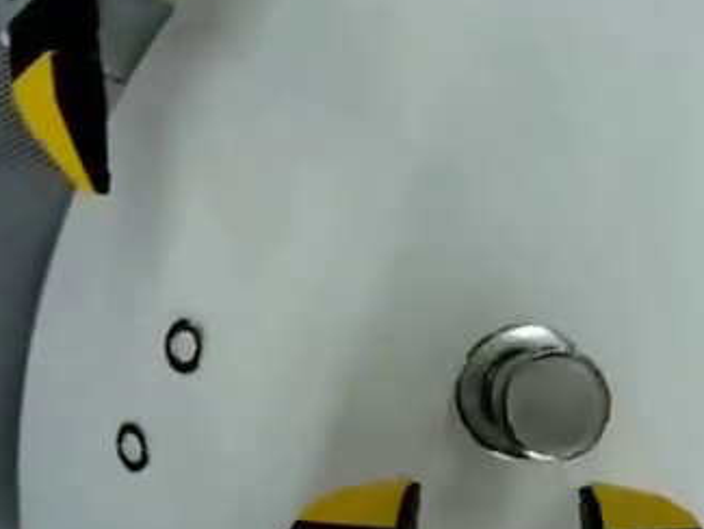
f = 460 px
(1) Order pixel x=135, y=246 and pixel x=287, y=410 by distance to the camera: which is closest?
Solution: Pixel x=287, y=410.
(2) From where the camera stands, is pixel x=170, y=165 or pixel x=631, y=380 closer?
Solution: Pixel x=631, y=380.
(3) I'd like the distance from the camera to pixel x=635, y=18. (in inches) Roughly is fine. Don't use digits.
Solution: Six inches.
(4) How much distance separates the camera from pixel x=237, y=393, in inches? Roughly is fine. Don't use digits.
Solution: Six inches.
